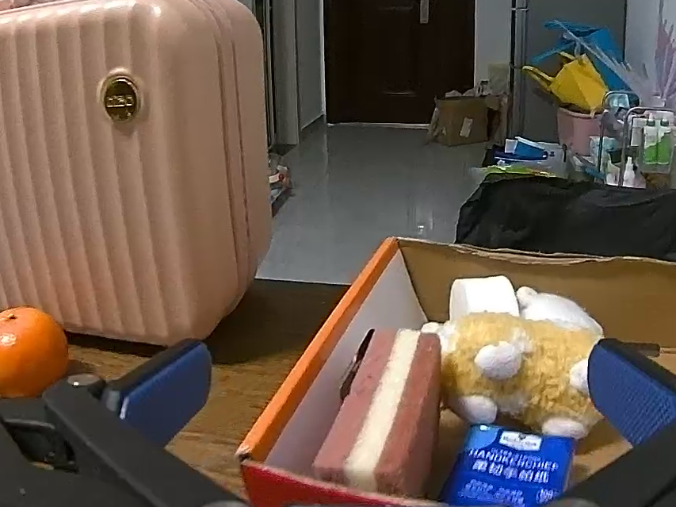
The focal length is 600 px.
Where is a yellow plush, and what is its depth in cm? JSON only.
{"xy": [507, 363], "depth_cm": 27.6}
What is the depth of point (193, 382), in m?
0.130
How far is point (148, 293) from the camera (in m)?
0.353
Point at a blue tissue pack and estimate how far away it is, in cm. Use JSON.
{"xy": [516, 471], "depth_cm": 24.6}
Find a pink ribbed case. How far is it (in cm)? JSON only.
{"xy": [137, 228], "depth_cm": 33.9}
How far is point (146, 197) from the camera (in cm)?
33.2
